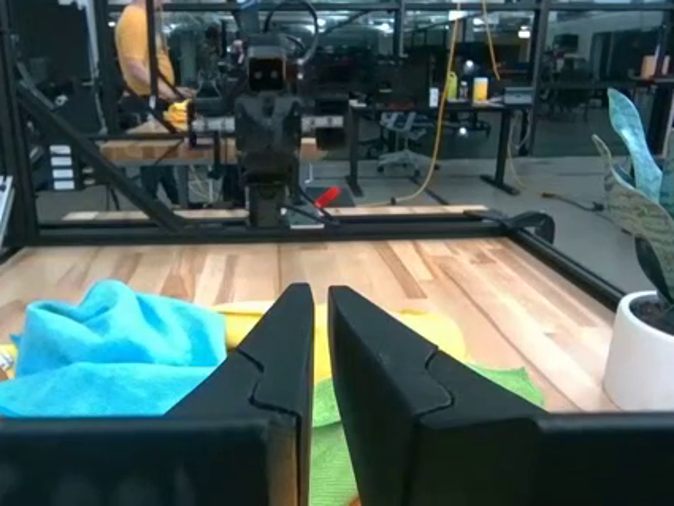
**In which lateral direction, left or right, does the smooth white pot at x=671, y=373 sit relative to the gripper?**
Right for the smooth white pot at x=671, y=373.

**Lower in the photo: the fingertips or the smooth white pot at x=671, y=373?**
The smooth white pot at x=671, y=373 is lower in the photo.

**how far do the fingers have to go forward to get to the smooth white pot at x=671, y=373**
Roughly 19.8 cm.

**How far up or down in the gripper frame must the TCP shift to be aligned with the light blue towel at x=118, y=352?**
In the tool frame, the vertical correction needed to align with the light blue towel at x=118, y=352 is 17.1 cm down.

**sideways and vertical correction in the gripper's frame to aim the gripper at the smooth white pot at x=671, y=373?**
Move 25.7 cm to the right and 16.9 cm down.

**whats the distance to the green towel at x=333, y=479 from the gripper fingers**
25.6 cm, roughly.

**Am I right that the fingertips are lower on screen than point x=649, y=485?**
No.

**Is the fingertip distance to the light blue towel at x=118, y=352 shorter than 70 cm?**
Yes.

